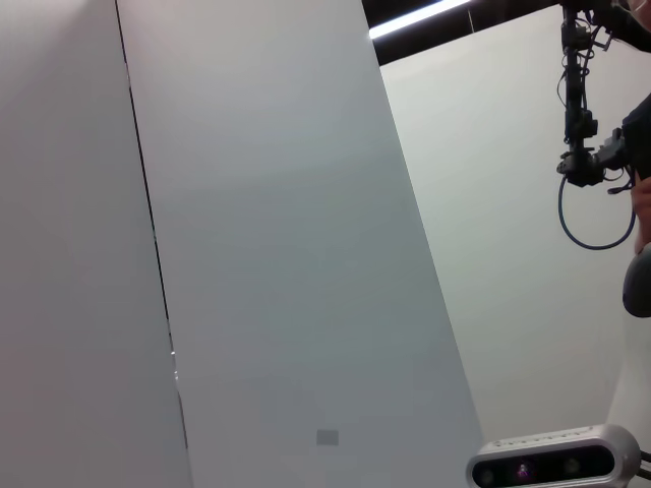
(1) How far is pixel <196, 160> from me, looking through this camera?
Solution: 100.1 cm.
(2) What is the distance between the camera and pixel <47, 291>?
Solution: 71.9 cm.
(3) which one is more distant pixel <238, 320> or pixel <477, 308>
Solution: Pixel <477, 308>.
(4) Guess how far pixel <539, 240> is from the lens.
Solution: 213.6 cm.
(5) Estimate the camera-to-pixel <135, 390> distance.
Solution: 81.9 cm.
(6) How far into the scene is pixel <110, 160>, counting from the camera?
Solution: 93.7 cm.
